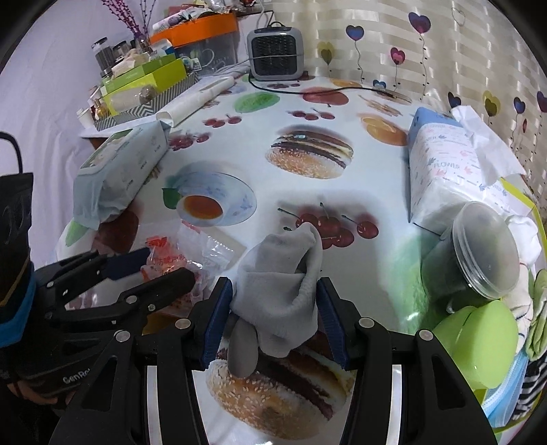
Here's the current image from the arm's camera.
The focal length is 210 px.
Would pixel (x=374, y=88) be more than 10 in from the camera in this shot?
yes
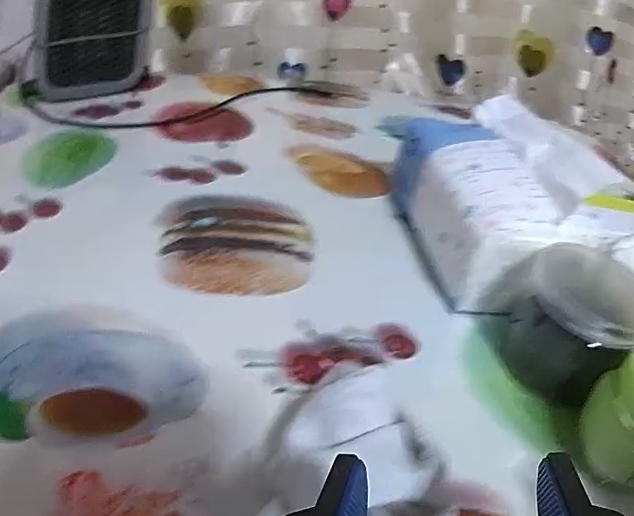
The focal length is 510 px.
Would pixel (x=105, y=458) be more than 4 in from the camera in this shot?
yes
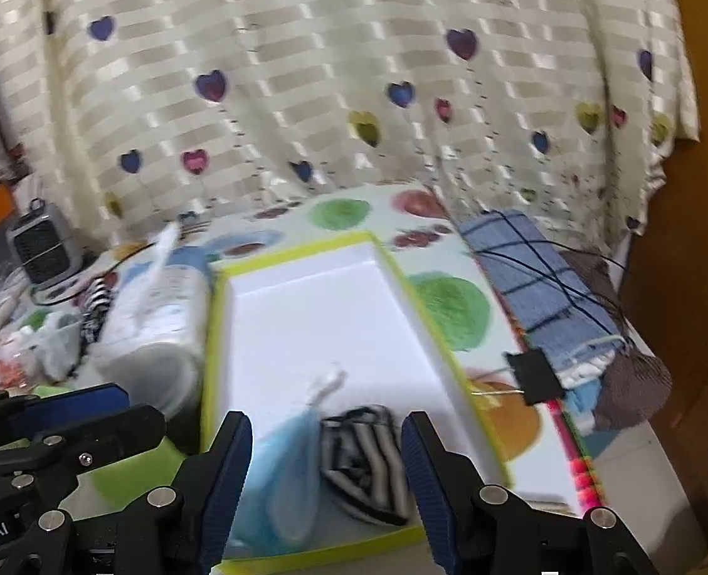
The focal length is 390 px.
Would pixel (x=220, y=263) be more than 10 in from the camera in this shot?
yes
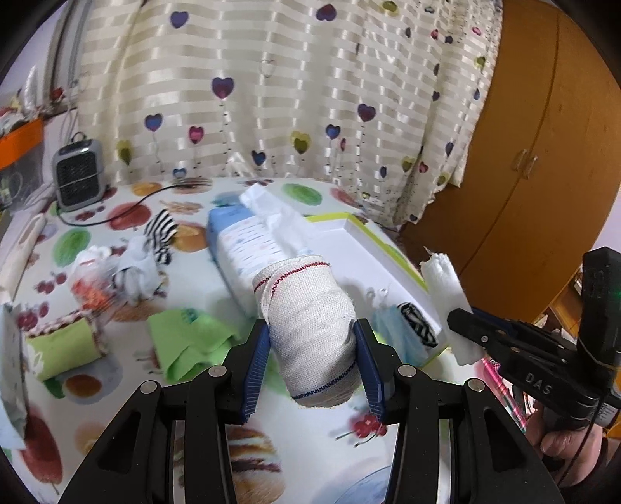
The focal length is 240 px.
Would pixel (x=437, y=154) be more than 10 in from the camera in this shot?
yes
